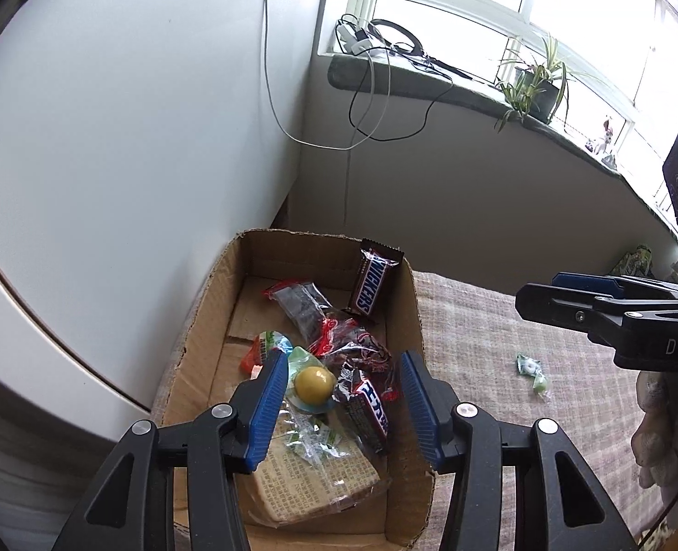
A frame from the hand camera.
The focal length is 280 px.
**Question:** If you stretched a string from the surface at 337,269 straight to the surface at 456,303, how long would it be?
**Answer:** 151 mm.

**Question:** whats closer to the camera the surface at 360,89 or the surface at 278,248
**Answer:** The surface at 278,248.

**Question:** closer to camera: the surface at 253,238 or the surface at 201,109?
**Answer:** The surface at 201,109.

